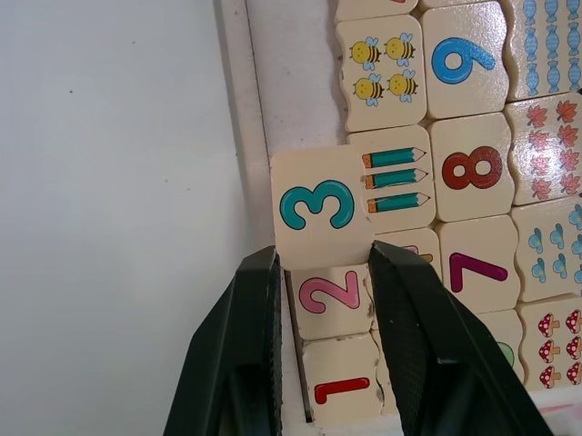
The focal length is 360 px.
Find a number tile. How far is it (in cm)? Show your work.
Pixel: (467, 82)
Edges: (426, 63), (501, 57)
Apparent size = √((501 − 426)² + (63 − 57)²) = 75 px
Actual size ≈ 2.6 cm
Distance from the camera = focal length × actual size / apparent size = 360 × 2.6 / 75 = 12.5 cm
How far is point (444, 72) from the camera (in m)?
0.118
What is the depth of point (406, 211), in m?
0.124
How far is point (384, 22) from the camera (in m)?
0.116
